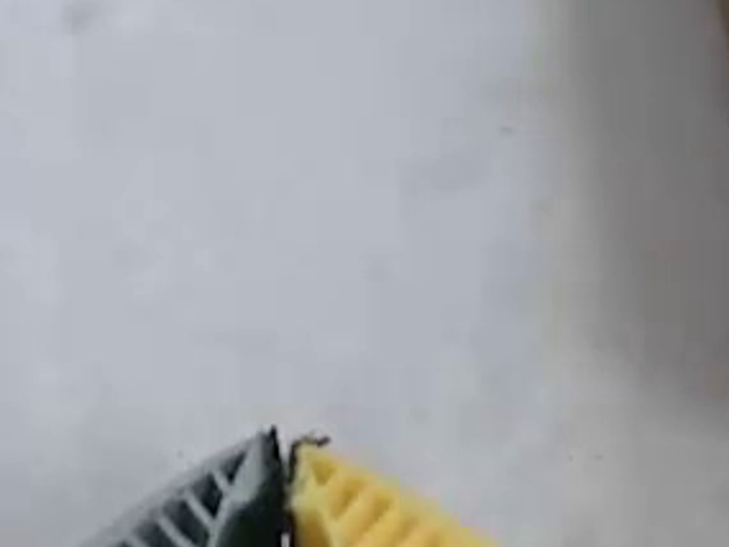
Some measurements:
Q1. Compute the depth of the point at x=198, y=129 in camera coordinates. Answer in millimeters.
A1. Approx. 256 mm

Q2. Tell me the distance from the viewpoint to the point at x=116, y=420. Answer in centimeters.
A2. Approx. 21.6 cm

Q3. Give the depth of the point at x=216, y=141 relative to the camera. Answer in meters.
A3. Approx. 0.253 m

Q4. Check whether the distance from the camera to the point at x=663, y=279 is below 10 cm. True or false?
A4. False

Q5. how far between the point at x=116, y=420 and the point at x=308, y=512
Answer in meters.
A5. Approx. 0.101 m

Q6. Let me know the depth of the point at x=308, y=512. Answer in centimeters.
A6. Approx. 12.4 cm

